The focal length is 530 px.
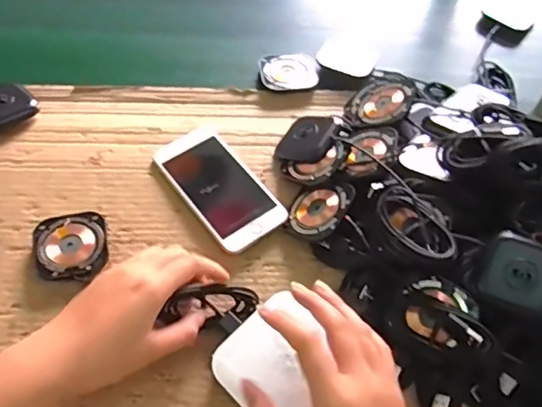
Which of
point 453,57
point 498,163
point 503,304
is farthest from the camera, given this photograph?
point 453,57

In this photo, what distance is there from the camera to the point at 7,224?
0.478 metres

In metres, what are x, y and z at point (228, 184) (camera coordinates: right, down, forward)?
(-0.039, -0.018, 0.492)

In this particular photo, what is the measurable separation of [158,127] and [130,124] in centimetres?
2.9

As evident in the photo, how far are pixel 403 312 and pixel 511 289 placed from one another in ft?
0.268

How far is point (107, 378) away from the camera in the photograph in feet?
1.180

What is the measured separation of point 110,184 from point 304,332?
26.4 cm

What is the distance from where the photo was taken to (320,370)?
320 mm

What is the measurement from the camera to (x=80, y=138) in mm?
531

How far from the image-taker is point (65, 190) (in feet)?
1.639

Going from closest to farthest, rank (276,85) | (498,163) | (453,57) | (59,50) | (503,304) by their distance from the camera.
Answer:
1. (503,304)
2. (498,163)
3. (276,85)
4. (59,50)
5. (453,57)

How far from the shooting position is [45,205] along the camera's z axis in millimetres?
492

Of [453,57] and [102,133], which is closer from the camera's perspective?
[102,133]

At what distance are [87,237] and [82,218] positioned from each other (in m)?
0.018

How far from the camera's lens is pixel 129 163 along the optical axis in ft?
1.692

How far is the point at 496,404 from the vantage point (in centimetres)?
40.0

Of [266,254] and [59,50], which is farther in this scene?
[59,50]

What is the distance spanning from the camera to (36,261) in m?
0.453

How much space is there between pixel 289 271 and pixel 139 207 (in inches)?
5.94

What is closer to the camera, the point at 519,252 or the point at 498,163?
the point at 519,252

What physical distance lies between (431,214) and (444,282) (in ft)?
0.179

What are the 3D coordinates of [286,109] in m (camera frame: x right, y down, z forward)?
(0.016, -0.100, 0.566)

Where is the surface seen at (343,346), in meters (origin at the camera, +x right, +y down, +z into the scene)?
(0.046, 0.092, 0.341)
